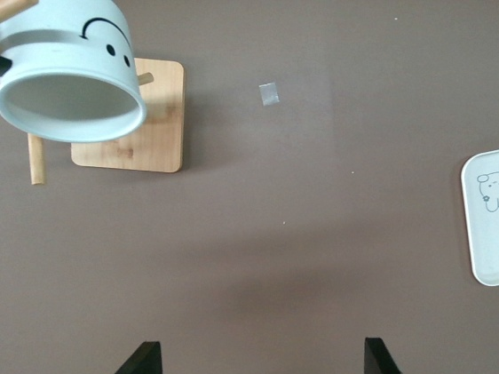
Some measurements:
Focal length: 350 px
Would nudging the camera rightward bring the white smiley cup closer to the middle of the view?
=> No
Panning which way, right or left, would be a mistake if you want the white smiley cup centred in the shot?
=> Right
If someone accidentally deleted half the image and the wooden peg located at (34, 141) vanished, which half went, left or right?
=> Left
